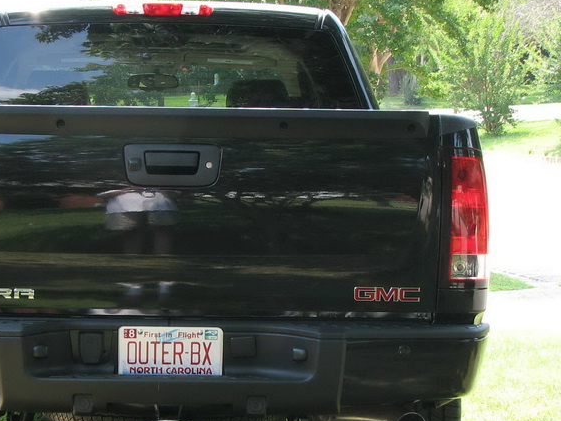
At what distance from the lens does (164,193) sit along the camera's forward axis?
3.03 meters

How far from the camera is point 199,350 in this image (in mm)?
3050

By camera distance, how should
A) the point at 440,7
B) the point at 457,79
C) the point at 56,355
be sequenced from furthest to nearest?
the point at 457,79 → the point at 440,7 → the point at 56,355

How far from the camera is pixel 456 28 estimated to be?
23665mm

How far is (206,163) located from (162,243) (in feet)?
0.92

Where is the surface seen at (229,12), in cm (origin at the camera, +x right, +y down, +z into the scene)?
(-21, -80, 404)

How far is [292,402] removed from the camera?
3067mm

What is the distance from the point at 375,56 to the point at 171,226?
20972 millimetres

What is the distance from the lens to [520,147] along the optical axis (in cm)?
3596

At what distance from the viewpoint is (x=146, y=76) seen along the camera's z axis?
13.6 feet

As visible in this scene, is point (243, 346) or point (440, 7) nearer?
point (243, 346)

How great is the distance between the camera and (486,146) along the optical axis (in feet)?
122

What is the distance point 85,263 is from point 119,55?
1356 millimetres

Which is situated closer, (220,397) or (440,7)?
(220,397)

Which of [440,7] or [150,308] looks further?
[440,7]

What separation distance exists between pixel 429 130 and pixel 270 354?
2.78ft

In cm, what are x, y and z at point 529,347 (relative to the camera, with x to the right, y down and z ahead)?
(183, 101, 749)

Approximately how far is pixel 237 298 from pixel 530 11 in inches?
2046

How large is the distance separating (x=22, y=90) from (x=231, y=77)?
0.87m

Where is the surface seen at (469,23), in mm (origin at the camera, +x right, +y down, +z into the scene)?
(4911, -4881, 26727)

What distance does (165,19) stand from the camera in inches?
160

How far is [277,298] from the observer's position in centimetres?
309

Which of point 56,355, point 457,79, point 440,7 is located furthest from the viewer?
point 457,79
